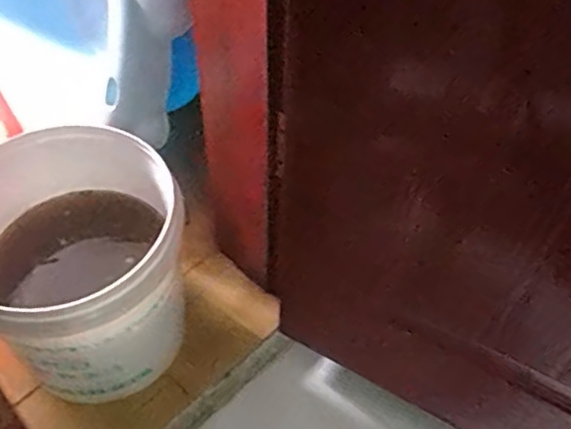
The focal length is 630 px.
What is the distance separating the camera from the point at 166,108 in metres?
0.872

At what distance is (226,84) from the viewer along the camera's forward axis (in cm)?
69.0

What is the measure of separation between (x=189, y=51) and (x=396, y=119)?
1.232 feet

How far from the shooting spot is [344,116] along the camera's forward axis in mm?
592

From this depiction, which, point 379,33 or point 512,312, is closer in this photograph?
point 379,33

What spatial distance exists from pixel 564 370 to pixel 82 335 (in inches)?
19.21

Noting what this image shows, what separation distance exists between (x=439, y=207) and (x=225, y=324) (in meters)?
0.421

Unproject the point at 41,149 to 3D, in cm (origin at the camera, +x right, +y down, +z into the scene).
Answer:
(-30.4, -8.1, 77.5)

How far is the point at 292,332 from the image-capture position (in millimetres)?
868

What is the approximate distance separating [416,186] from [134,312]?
32.6 centimetres

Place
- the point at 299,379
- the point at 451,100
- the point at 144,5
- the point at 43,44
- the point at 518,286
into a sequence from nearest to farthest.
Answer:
the point at 451,100 < the point at 518,286 < the point at 144,5 < the point at 299,379 < the point at 43,44

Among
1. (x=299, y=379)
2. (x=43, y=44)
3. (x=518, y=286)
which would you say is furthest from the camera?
(x=43, y=44)

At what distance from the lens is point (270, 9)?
1.863 ft

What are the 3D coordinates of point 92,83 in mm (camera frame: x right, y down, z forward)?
(-419, -285, 1359)

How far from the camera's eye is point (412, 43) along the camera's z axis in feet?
1.601

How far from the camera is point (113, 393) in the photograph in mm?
793

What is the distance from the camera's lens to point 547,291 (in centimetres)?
58.2

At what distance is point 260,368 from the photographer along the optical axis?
0.895 metres

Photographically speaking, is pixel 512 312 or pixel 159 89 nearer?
pixel 512 312

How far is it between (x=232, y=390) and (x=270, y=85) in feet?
1.480

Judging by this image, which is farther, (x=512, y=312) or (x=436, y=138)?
(x=512, y=312)

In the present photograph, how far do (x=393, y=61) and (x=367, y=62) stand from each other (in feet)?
0.092

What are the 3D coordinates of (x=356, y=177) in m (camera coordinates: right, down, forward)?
(0.072, -0.037, 0.634)
